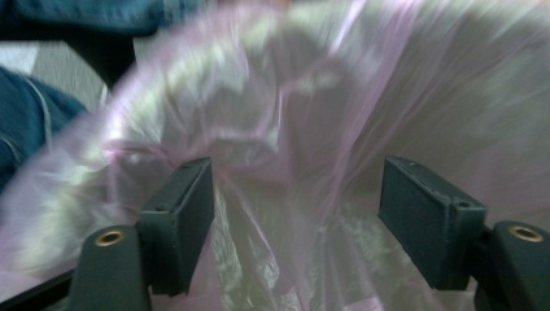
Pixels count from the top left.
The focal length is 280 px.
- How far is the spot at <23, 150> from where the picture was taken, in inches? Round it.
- 9 inches
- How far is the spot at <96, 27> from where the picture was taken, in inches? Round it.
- 12 inches
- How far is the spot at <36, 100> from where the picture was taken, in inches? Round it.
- 10 inches
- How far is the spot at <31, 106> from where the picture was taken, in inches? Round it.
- 9 inches
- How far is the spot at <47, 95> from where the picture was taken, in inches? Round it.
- 10 inches
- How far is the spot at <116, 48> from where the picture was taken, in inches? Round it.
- 14 inches
